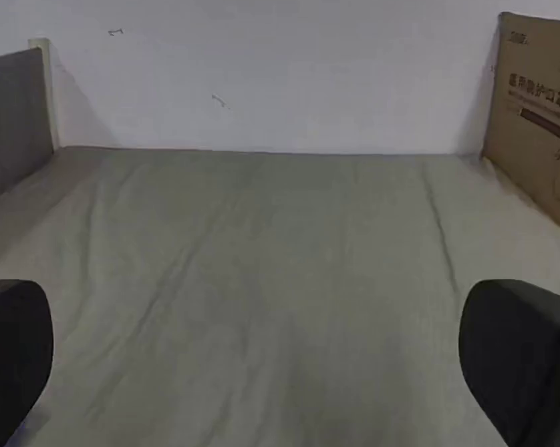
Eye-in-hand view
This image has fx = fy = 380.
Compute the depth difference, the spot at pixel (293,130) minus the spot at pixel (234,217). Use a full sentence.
The camera's distance to the spot at pixel (293,130) is greater than its distance to the spot at pixel (234,217) by 320 millimeters.
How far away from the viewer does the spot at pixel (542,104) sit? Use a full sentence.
From the viewpoint of this photo, the spot at pixel (542,104) is 875 millimeters away.
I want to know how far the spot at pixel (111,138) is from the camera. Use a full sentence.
The spot at pixel (111,138) is at a depth of 1179 millimeters.
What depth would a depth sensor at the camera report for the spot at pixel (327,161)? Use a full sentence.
The spot at pixel (327,161) appears at a camera distance of 1155 millimeters.
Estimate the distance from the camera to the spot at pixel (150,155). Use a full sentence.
The distance from the camera to the spot at pixel (150,155) is 1144 millimeters.
